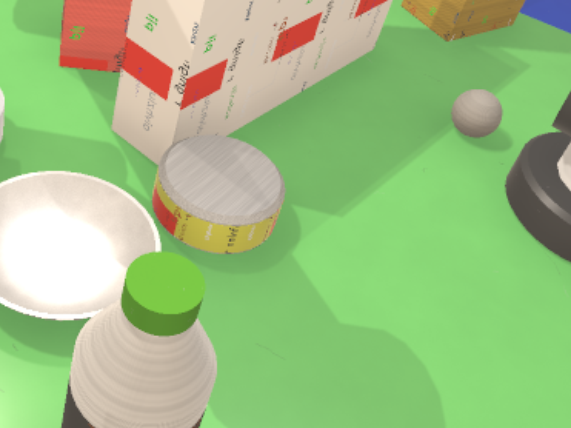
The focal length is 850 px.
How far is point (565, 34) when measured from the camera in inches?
35.27

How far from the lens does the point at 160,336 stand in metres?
0.32

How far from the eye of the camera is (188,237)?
1.759ft

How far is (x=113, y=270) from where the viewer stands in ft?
1.67

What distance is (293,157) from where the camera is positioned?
2.092 feet

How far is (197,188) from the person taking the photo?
21.05 inches

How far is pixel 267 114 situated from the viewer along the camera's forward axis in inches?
26.29

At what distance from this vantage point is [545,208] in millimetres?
624

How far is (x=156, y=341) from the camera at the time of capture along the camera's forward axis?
1.038ft
